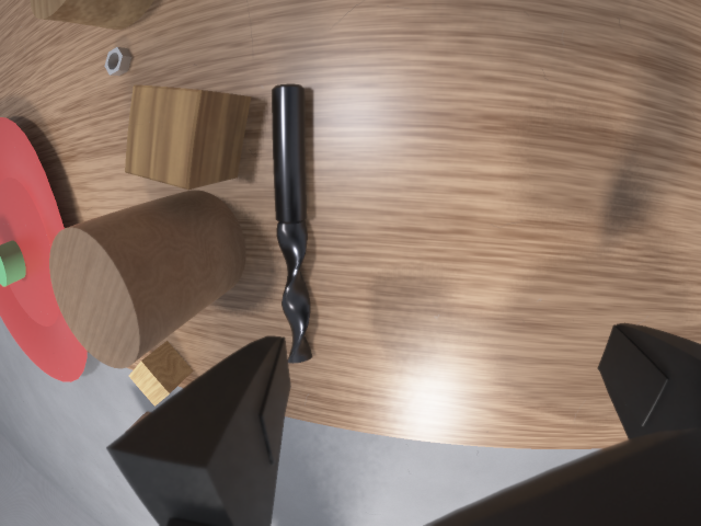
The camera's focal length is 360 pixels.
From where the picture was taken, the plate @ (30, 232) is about 20 cm away.
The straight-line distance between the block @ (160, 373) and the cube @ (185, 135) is 13 cm.
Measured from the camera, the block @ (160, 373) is 17 cm away.
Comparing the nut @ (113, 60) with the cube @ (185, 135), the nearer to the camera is the cube.
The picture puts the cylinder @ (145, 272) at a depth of 10 cm.
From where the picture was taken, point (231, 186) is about 14 cm away.
